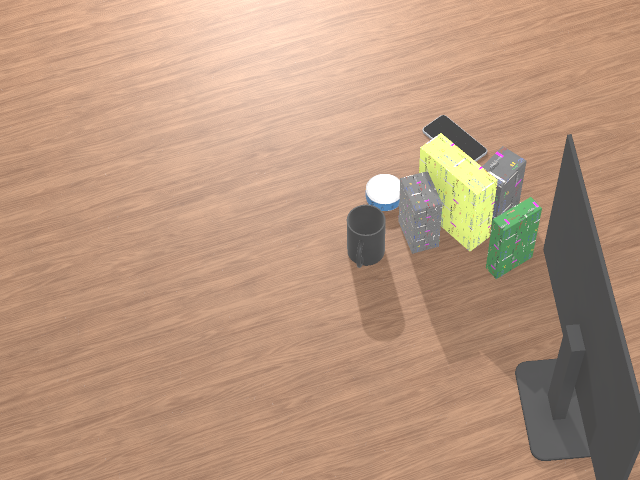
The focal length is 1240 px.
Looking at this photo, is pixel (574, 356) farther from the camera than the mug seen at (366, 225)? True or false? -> false
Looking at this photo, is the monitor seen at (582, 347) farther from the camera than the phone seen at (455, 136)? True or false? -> false
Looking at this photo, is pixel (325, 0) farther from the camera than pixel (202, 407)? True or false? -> true
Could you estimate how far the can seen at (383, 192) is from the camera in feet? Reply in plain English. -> About 9 feet from the camera.
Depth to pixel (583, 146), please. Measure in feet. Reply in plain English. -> 9 feet or so.
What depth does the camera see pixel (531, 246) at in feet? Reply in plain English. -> The camera is 9 feet from pixel (531, 246).
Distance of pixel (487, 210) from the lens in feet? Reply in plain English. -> I'd estimate 9 feet.
